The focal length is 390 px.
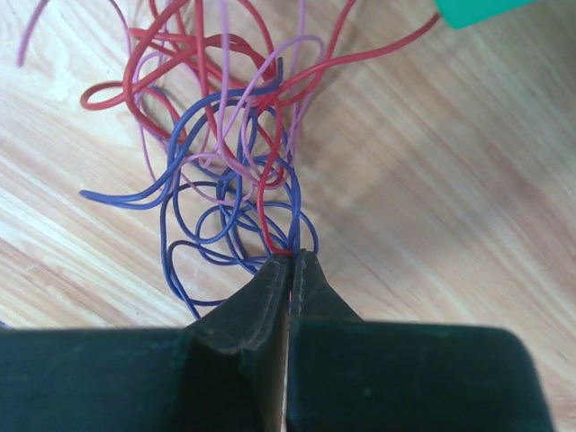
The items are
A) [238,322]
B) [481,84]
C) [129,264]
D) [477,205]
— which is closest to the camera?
[238,322]

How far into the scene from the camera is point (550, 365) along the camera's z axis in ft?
0.57

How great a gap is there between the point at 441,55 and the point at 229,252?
0.11 meters

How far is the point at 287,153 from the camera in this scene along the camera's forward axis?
0.14m

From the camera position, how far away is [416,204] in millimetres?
144

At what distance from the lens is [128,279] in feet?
0.65

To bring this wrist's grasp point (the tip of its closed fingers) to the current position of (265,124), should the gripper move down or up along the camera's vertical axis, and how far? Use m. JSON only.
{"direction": "up", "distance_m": 0.050}

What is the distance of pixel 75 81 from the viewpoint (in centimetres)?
14.6

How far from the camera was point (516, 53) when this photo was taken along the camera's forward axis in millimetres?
112

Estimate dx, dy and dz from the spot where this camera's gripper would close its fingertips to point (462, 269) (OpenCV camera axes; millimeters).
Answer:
(71, 5, 6)

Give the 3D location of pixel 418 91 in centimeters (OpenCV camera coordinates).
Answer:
(4.3, -4.0, 12.3)

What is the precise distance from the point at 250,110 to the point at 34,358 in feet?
0.36

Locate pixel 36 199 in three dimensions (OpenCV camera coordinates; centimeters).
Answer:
(-11.5, -0.8, 18.1)

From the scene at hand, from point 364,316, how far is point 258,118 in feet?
0.34

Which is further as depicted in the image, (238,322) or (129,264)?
(129,264)

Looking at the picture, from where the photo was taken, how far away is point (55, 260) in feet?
0.66

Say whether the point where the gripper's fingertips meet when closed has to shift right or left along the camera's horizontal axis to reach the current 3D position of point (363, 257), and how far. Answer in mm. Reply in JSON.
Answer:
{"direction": "right", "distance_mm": 31}

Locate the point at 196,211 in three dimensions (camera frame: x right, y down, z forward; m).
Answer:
(-0.039, -0.002, 0.167)

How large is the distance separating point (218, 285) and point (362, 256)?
7.1 centimetres

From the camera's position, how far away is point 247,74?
0.434 feet

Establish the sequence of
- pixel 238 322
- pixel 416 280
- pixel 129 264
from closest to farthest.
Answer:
pixel 238 322 → pixel 416 280 → pixel 129 264

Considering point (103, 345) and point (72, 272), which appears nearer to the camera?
point (103, 345)

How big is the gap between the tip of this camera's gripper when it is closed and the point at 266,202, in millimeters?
24

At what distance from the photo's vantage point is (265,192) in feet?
0.50

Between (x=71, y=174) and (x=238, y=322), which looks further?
(x=71, y=174)

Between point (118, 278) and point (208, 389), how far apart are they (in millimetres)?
169
